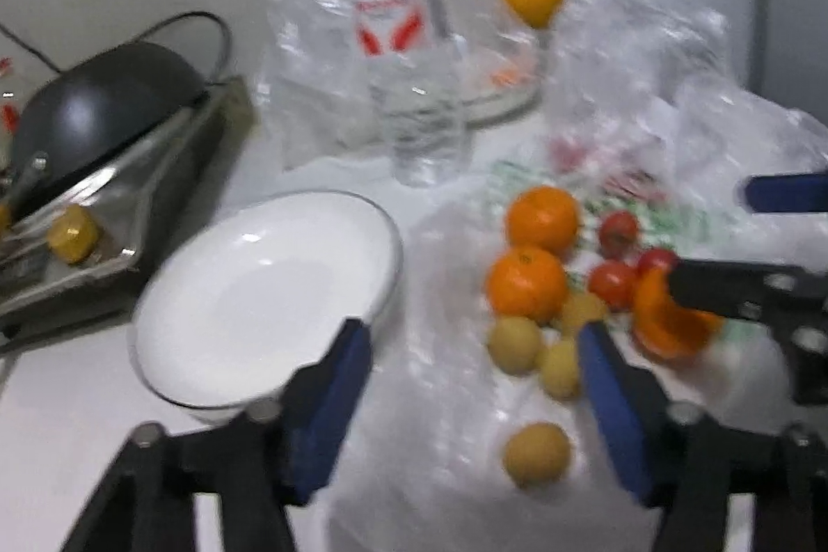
Query: Give me the width of one of the small yellow fruits, please.
Result: 2.4 centimeters.
